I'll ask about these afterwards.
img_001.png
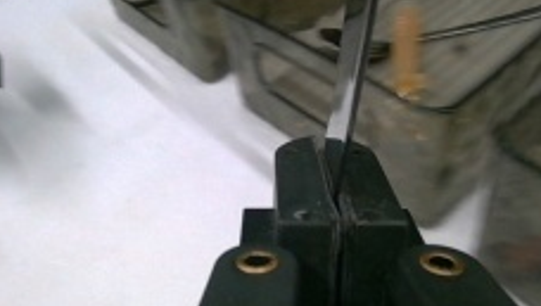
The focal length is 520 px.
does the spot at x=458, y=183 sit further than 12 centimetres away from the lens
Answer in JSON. {"answer": true}
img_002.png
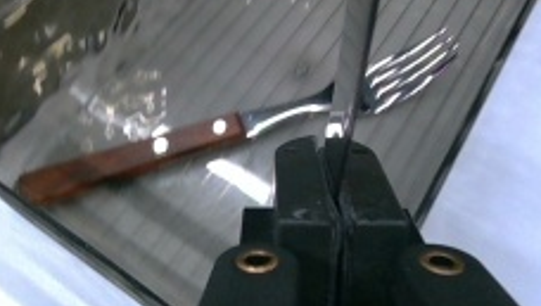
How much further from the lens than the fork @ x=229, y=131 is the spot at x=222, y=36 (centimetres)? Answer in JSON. {"answer_cm": 3.6}
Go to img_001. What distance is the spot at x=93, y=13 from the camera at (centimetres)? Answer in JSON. {"answer_cm": 45.8}
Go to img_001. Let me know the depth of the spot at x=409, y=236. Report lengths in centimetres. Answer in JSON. {"answer_cm": 7.9}
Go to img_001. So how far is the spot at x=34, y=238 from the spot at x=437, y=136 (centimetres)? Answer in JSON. {"answer_cm": 21.9}
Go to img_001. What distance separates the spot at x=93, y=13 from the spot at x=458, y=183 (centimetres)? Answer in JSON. {"answer_cm": 35.7}
